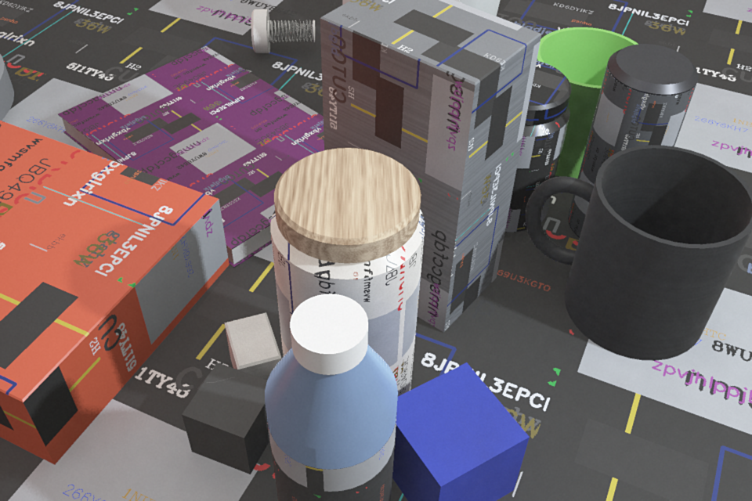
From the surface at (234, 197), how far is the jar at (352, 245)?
24.1 centimetres.
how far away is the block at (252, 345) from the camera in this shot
44.1 centimetres.
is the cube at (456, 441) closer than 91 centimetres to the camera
Yes.
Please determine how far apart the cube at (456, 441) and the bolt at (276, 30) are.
45.2 centimetres.
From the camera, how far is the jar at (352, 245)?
33.5 centimetres.
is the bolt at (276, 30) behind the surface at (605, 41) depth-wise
Yes.
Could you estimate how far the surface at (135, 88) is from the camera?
64.9 centimetres.
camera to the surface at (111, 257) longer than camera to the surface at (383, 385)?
Yes.
